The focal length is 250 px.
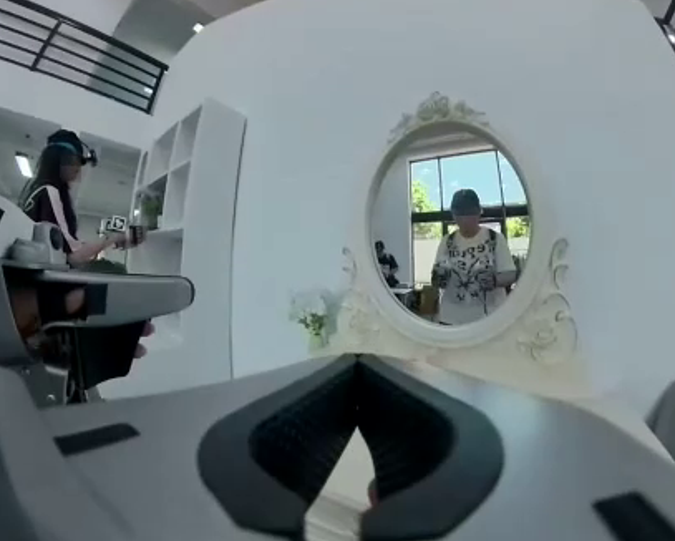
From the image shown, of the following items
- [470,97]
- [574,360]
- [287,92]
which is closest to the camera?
[574,360]

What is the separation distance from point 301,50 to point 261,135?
20.18 inches

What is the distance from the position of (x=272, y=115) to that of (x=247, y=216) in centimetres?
51.0

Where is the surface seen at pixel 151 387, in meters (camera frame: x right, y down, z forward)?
(-0.788, 0.522, 0.936)

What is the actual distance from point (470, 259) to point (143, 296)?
677 mm

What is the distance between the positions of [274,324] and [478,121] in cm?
101.2

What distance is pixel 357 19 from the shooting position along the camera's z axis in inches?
32.42

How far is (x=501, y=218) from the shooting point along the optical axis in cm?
57.5

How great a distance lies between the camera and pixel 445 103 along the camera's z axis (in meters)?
0.61

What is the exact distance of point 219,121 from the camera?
3.615 ft

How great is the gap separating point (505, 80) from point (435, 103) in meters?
0.24

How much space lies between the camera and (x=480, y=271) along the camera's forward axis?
0.61 meters

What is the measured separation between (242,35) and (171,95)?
1231 millimetres

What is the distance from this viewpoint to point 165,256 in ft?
5.07

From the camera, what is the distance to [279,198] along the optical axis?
1.00 meters

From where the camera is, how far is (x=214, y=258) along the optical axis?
116.4 centimetres

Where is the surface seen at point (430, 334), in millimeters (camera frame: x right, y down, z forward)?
(250, 180, 665)

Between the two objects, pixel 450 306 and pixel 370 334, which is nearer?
pixel 450 306

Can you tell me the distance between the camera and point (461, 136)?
0.62 meters

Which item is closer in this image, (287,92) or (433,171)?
(433,171)

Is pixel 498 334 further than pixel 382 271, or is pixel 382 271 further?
pixel 382 271

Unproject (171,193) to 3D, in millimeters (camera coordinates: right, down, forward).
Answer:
(-913, -388, 1207)

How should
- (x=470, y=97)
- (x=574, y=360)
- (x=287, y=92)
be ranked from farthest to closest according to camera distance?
(x=287, y=92) → (x=470, y=97) → (x=574, y=360)
